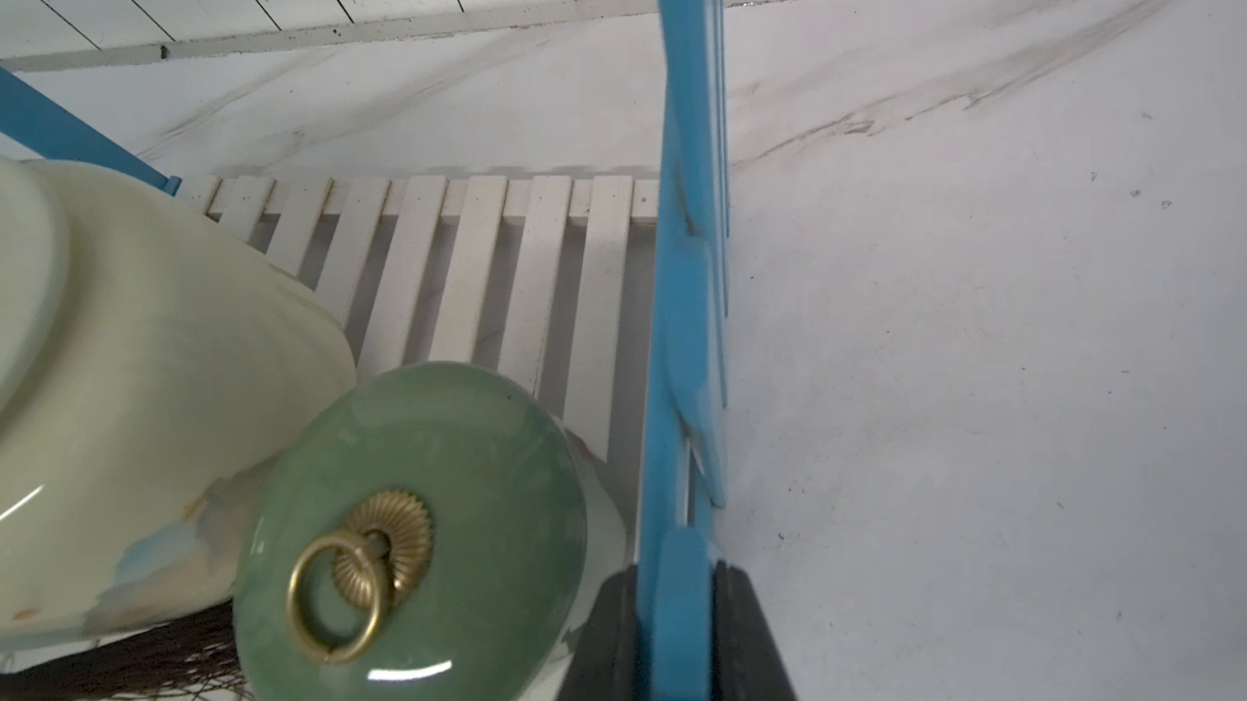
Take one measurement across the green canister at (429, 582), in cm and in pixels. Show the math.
Real span ≈ 7.4 cm
Edges: (282, 456), (537, 675)
Apparent span = √((537 − 282)² + (675 − 456)²) = 336 px
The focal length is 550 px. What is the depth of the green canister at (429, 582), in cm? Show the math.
Distance = focal length × real span / apparent span = 550 × 7.4 / 336 = 12.1 cm
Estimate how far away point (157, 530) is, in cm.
13.9
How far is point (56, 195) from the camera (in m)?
0.13
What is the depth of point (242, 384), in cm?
15.7
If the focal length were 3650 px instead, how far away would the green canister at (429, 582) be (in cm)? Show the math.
Distance = focal length × real span / apparent span = 3650 × 7.4 / 336 = 80.4 cm
